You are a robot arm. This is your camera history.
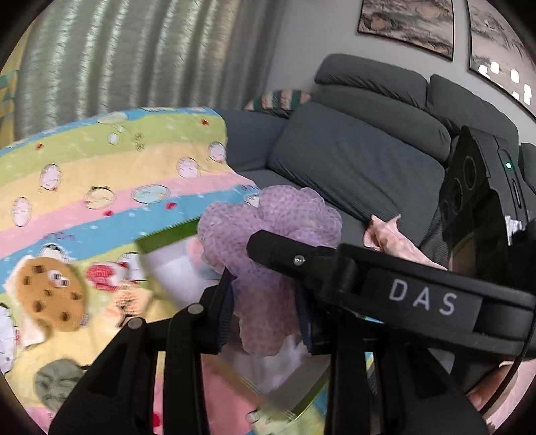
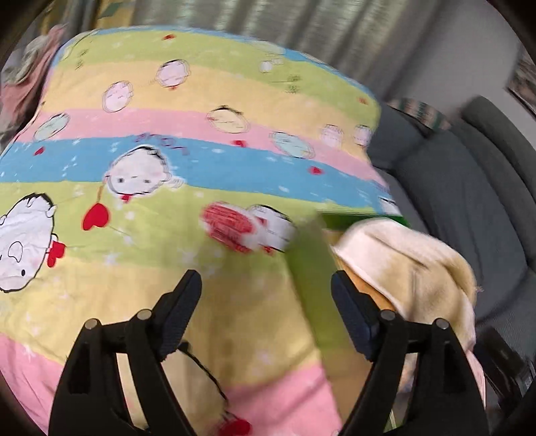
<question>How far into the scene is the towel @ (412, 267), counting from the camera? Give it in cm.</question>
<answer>About 16.9 centimetres.</answer>
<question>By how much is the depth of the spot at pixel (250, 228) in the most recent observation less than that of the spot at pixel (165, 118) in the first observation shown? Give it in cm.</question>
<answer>30.2 centimetres.</answer>
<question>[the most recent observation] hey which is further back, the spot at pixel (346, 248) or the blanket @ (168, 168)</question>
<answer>The blanket @ (168, 168).</answer>
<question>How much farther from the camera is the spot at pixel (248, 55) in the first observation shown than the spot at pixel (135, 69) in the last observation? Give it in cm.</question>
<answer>67.7 centimetres.</answer>
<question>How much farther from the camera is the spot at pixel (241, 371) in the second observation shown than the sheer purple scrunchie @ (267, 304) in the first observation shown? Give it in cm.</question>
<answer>4.9 centimetres.</answer>
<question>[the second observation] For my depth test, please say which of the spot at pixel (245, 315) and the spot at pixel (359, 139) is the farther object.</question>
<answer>The spot at pixel (359, 139).</answer>
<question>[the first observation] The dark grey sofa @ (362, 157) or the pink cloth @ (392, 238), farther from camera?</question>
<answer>The dark grey sofa.</answer>
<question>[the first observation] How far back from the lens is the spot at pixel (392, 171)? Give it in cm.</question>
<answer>About 57.3 centimetres.</answer>
